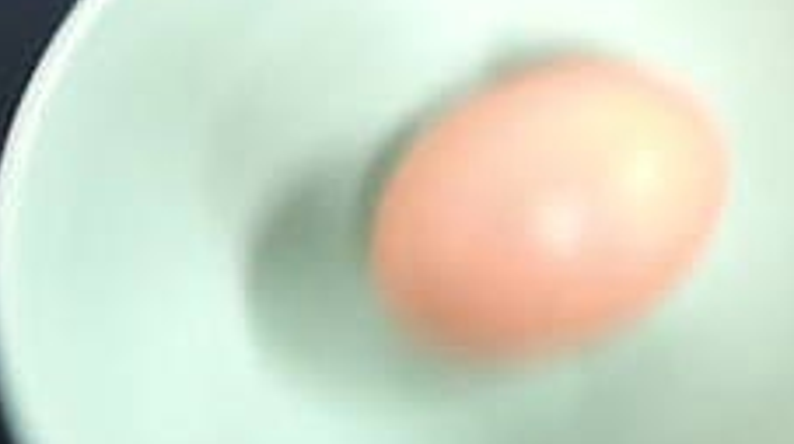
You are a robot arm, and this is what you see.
check: width of the egg near 557,197 < 40 mm? Reply YES or NO.

NO

